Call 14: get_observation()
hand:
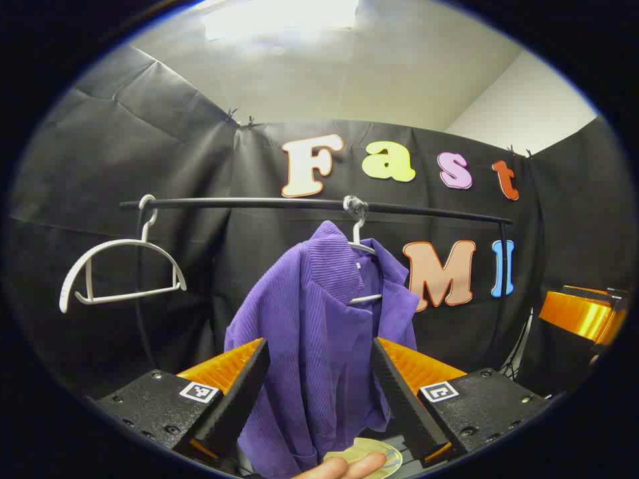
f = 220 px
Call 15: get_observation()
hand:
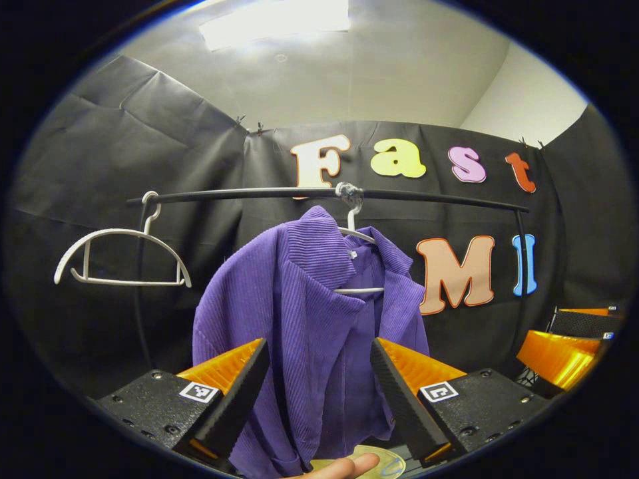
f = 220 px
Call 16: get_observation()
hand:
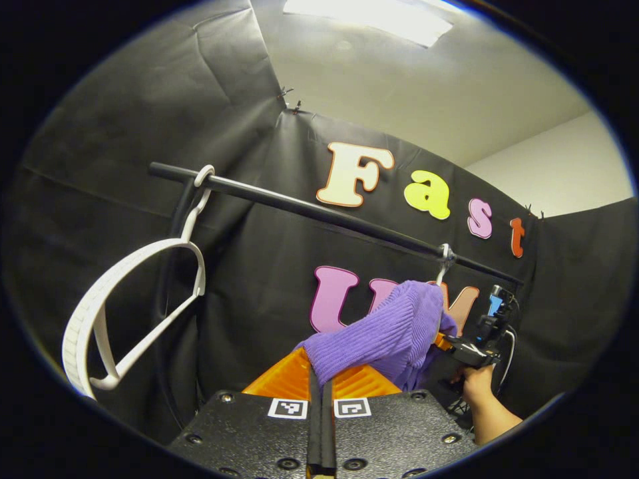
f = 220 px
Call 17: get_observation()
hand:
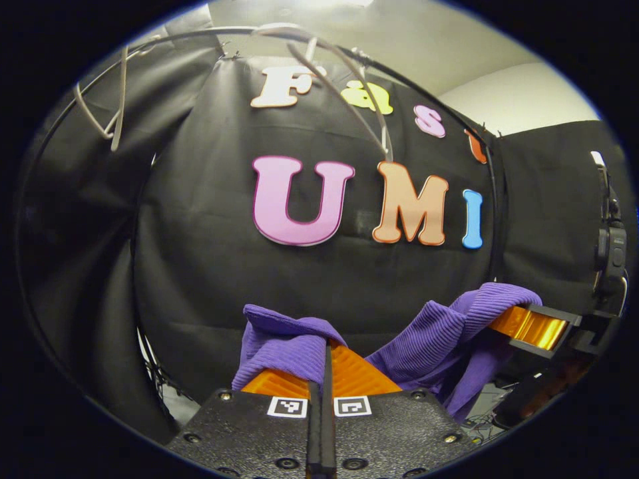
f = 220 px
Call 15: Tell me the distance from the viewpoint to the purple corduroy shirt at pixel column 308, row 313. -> 19.8 cm
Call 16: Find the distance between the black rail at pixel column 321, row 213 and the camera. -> 23.6 cm
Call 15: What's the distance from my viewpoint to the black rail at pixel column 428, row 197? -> 32.6 cm
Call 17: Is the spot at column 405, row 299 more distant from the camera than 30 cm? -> yes
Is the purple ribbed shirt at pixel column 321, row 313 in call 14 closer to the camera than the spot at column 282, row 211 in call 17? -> yes
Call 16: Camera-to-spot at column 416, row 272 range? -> 68.1 cm
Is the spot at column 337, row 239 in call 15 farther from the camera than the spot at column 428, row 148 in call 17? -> no
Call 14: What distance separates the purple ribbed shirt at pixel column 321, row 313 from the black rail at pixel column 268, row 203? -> 19.6 cm
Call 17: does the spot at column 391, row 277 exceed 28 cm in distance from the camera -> yes
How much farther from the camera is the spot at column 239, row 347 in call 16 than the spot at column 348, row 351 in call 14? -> 34.3 cm
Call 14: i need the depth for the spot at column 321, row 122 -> 88.4 cm
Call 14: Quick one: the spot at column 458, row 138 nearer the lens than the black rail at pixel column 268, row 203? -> no
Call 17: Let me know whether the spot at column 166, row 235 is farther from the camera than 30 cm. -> yes
